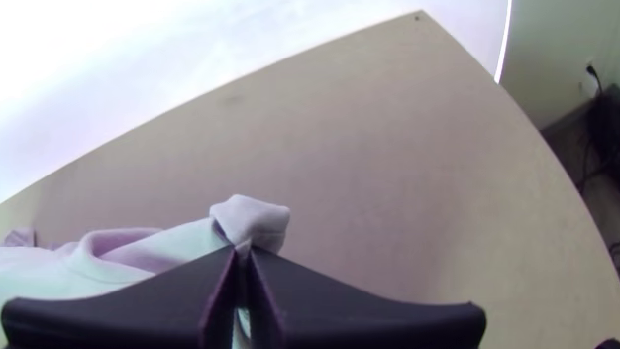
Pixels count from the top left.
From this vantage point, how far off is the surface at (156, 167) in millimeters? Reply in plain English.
The depth at the surface at (156, 167) is 409 millimeters.
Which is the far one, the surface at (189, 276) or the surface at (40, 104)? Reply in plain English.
Comparing the surface at (189, 276) with the surface at (40, 104), the object at greater depth is the surface at (40, 104).
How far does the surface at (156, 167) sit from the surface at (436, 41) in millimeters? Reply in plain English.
In the real scene, the surface at (436, 41) and the surface at (156, 167) are separated by 404 millimeters, point to point.
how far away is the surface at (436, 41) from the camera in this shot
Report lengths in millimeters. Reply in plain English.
The surface at (436, 41) has a depth from the camera of 405 millimeters.
